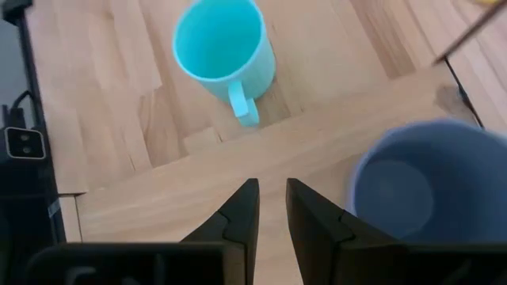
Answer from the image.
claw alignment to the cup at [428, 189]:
12.9 centimetres to the right; 4.9 centimetres down.
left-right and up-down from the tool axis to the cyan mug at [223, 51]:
4.4 centimetres to the left; 5.3 centimetres up.
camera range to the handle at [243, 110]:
22.2 centimetres.
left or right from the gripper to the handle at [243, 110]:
Left.
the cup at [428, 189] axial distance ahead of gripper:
8.2 centimetres.
